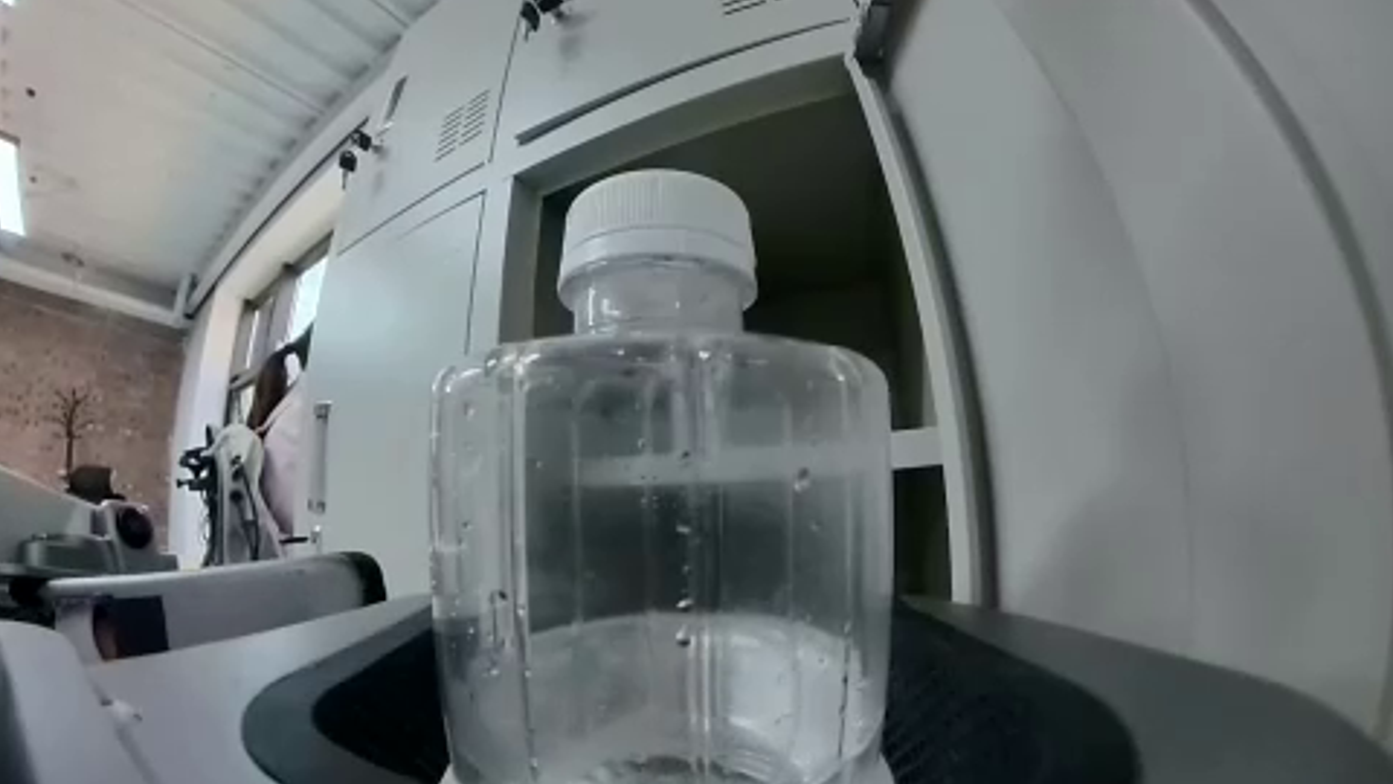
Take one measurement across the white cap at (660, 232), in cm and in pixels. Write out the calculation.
True span ≈ 3.2 cm
Edge pixels: (566, 228), (749, 236)
Span in the image = √((749 - 566)² + (236 - 228)²) = 183 px
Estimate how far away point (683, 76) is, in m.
0.253
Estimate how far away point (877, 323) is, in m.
0.537
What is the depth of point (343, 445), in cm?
33.8
